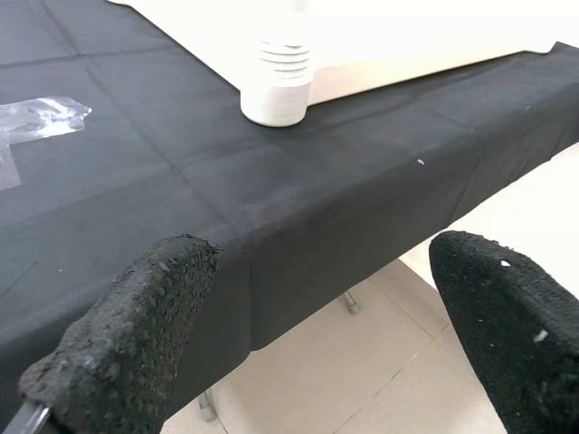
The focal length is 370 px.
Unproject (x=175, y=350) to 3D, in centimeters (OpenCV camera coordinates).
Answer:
(-2.4, 2.7, 7.6)

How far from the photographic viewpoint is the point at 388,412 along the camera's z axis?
30.54 inches

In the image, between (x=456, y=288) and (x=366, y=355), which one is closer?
(x=456, y=288)

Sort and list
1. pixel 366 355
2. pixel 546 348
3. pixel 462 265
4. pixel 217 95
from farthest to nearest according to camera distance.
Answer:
1. pixel 366 355
2. pixel 217 95
3. pixel 462 265
4. pixel 546 348

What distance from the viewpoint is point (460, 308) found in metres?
0.086

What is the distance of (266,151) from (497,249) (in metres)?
0.186

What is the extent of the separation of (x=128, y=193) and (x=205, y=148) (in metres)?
0.061

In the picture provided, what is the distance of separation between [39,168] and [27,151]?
0.020 m

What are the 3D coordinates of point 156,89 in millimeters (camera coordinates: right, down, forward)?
(-107, -102, 293)

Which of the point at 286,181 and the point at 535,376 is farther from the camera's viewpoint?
the point at 286,181

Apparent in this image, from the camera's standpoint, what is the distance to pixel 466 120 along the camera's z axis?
322mm

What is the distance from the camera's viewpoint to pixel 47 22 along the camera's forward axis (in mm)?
368

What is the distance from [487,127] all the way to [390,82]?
0.096 meters

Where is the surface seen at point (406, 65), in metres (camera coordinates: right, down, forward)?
(0.108, -0.143, 0.345)

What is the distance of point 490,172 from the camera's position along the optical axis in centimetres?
34.4

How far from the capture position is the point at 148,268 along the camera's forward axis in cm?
7.3

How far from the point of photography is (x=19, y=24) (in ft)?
1.160

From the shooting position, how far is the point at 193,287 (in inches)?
3.39

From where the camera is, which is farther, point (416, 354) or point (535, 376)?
point (416, 354)

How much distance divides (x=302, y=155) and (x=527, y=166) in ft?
0.979

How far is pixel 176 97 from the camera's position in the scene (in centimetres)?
28.8

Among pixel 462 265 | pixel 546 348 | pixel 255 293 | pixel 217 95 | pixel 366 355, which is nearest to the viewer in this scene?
pixel 546 348

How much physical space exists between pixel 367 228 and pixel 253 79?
0.411ft
